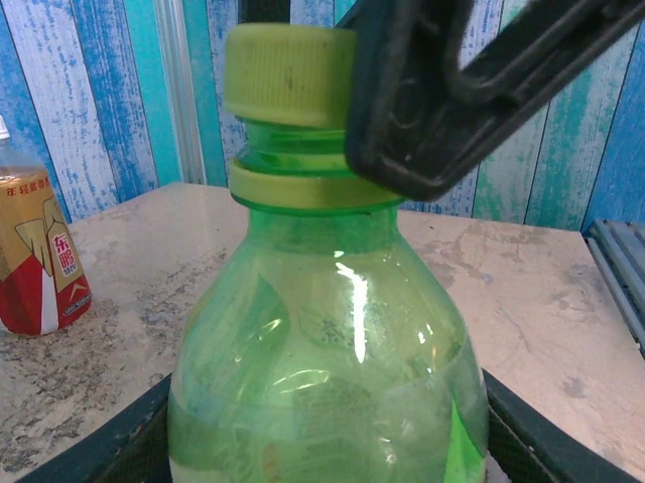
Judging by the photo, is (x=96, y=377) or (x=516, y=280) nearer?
(x=96, y=377)

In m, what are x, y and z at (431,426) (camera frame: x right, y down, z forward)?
(0.018, 0.031, 0.066)

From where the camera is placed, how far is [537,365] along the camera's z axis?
1.017 feet

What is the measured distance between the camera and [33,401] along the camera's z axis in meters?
0.279

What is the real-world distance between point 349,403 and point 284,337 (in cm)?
1.5

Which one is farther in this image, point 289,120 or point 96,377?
point 96,377

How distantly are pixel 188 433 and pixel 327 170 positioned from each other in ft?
0.172

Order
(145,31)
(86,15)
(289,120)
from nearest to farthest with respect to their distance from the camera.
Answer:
1. (289,120)
2. (86,15)
3. (145,31)

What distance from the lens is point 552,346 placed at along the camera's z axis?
330 mm

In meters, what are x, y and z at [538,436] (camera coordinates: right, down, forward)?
(0.036, 0.033, 0.065)

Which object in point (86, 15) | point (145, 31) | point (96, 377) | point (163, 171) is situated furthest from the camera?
point (163, 171)

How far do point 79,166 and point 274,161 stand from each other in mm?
663

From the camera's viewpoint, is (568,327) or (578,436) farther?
(568,327)

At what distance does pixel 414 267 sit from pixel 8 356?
1.248 feet

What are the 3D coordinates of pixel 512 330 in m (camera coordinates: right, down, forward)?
(0.168, 0.079, 0.350)

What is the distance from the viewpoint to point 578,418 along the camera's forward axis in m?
0.264

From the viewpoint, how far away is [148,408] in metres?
0.074

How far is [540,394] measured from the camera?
0.282 m

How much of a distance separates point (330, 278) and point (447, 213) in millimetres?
635

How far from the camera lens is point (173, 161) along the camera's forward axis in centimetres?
79.0

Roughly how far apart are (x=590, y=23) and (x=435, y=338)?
52 mm

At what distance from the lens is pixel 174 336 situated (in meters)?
0.345

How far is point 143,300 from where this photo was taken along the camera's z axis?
397mm
